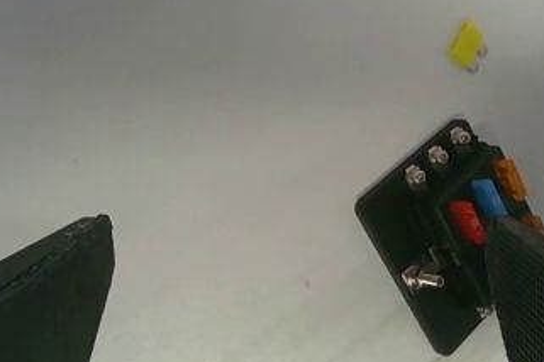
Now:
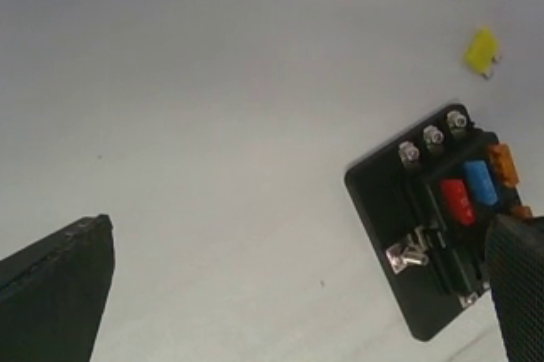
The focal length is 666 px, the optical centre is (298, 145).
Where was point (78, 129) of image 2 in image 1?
[53, 134]
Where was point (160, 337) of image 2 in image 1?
[141, 342]
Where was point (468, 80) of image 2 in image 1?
[453, 75]
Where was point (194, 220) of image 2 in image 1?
[174, 223]
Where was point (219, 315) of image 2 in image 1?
[202, 318]
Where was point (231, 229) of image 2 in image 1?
[212, 231]
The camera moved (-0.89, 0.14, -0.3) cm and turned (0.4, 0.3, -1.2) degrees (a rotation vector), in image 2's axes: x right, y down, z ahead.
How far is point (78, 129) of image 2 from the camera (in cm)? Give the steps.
In image 1: (53, 134)
Lens distortion: small
With the camera's turn undone = (53, 134) rotated by (-0.4, -0.3, 1.2) degrees = (49, 133)
Shift in x = 49 - 78 = -29 px
Pixels from centre = 49 - 298 = -249 px
Depth = (focal length * move right - pixels from centre * move ahead) / shift = (666 * (-0.89) - (-249) * (-0.3)) / (-29) = (-592.74 - 74.7) / (-29) = -667.44 / (-29) = 23.0 cm
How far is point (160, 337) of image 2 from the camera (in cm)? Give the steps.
In image 1: (141, 342)
Lens distortion: small
With the camera's turn undone = (141, 342) rotated by (-0.4, -0.3, 1.2) degrees = (133, 344)
Shift in x = 133 - 160 = -27 px
Pixels from centre = 133 - 298 = -165 px
Depth = (focal length * move right - pixels from centre * move ahead) / shift = (666 * (-0.89) - (-165) * (-0.3)) / (-27) = (-592.74 - 49.5) / (-27) = -642.24 / (-27) = 23.8 cm
